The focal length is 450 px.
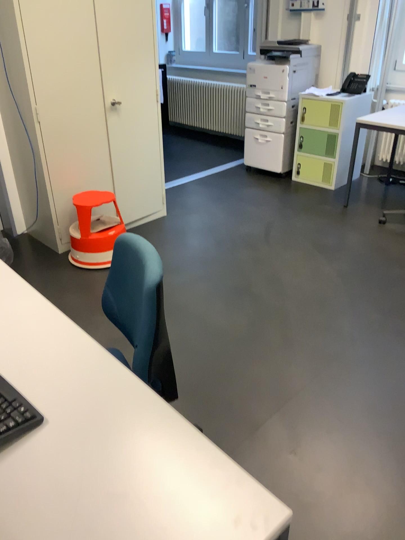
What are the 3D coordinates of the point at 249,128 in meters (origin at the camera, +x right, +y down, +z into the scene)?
(0.47, -1.35, 4.50)

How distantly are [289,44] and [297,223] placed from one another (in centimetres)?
195

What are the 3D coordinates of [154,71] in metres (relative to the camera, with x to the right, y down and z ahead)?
(-0.35, -1.42, 3.32)

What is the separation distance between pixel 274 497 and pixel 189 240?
2073 mm

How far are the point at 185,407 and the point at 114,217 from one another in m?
1.68

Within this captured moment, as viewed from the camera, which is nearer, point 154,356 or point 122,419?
point 122,419

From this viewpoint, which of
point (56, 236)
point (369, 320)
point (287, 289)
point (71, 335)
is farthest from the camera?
point (56, 236)

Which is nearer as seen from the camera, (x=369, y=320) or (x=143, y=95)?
(x=369, y=320)

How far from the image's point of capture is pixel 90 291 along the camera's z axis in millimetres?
2705

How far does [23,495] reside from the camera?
80 cm

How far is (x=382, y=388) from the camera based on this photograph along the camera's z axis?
200 cm

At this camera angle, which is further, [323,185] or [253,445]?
[323,185]

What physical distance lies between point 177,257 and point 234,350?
1.02 metres

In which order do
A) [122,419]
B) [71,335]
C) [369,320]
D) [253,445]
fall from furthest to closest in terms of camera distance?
[369,320] > [253,445] > [71,335] > [122,419]

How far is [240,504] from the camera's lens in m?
0.78

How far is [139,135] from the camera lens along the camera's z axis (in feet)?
11.0

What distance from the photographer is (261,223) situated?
3572 millimetres

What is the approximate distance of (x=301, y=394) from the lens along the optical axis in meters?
1.98

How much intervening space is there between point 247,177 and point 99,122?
1.89 metres

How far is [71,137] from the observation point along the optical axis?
2.99 m

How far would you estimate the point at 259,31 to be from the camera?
14.6ft

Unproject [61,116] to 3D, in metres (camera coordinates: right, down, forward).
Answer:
(-0.90, -0.95, 2.88)

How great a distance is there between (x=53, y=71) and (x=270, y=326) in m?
1.99
